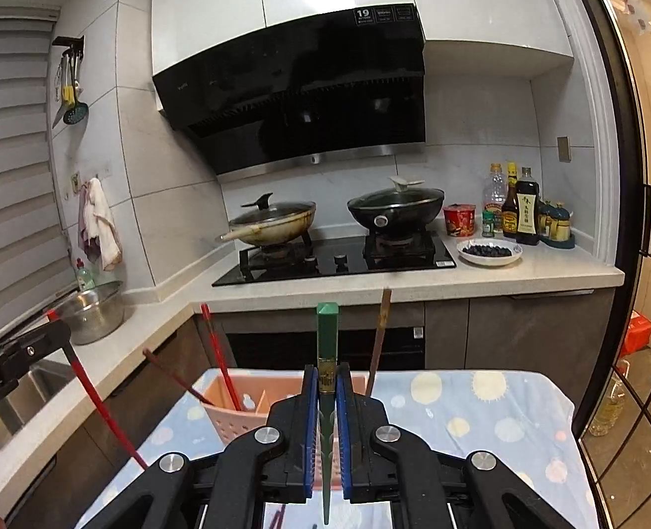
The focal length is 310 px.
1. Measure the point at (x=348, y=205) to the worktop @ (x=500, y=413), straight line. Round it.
0.79m
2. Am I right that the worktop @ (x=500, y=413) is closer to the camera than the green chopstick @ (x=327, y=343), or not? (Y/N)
N
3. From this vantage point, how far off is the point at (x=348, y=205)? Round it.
1.02m
